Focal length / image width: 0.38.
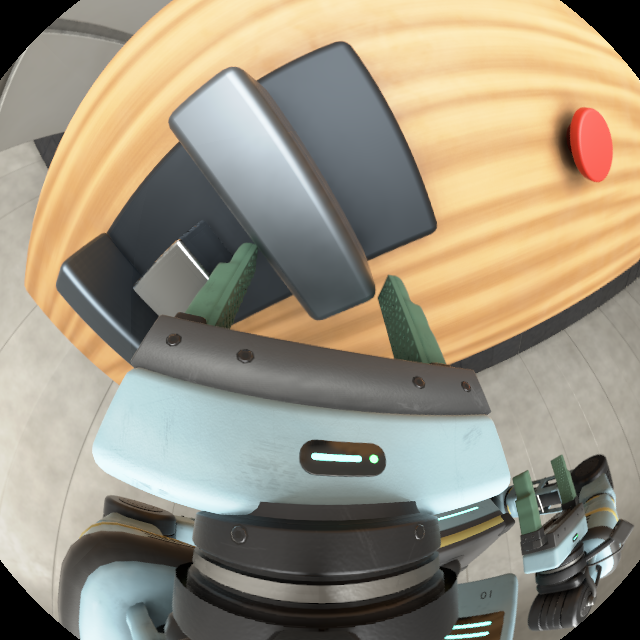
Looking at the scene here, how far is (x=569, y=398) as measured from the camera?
1.098 m

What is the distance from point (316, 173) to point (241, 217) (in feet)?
0.155

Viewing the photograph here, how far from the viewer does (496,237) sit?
20.1 cm

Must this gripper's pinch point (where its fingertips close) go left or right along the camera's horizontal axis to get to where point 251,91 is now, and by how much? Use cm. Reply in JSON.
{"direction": "left", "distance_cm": 3.3}

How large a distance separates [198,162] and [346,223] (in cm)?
9.6

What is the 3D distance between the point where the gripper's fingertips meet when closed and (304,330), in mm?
150

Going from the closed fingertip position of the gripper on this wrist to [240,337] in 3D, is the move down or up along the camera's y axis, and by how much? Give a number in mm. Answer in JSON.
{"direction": "down", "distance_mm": 35}

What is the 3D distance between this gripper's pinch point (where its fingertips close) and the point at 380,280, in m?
0.114

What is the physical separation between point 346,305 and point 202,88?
0.153 meters

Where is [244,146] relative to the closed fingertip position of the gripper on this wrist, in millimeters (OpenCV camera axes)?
(-37, -53, -59)

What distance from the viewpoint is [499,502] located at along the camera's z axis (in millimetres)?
366

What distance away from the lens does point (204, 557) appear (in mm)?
27

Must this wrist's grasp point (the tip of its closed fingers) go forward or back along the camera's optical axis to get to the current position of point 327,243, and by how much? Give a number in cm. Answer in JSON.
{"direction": "back", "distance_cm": 2.3}

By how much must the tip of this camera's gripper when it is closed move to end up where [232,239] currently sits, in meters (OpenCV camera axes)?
(-0.077, -0.040, 0.043)

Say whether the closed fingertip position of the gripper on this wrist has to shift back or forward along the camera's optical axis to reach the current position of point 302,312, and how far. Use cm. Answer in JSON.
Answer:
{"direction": "forward", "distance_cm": 12.4}

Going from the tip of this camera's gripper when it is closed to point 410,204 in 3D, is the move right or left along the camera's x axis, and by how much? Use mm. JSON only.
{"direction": "right", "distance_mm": 72}

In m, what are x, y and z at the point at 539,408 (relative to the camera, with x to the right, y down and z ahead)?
(1.721, 0.694, 1.241)

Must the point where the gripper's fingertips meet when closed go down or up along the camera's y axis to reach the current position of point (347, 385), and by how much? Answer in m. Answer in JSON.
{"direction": "down", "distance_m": 0.047}

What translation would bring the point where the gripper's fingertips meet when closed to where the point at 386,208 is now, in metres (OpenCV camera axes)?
(0.052, -0.059, 0.024)

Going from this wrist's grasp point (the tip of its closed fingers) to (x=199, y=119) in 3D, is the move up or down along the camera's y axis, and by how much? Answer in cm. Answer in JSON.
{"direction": "up", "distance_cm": 6.8}
